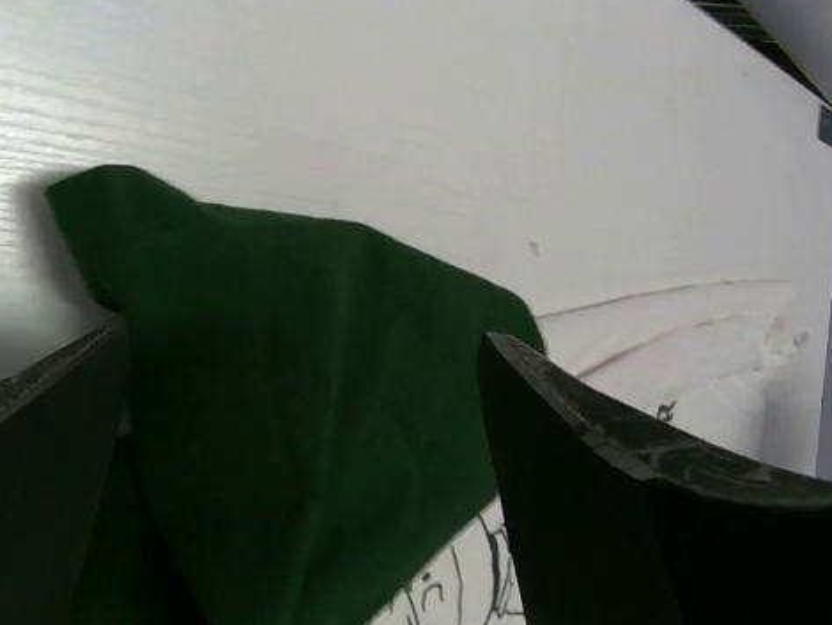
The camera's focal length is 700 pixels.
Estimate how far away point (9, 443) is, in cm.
9.7
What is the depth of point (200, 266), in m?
0.19
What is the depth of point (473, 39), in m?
0.31
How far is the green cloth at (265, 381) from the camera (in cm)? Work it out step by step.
Physical size ~ 12.2 cm
Endpoints: (206, 620), (307, 218)
Apparent size = sqrt((307 - 206)**2 + (620 - 218)**2) = 414 px
Depth = focal length * physical size / apparent size = 700 * 12.2 / 414 = 20.6 cm
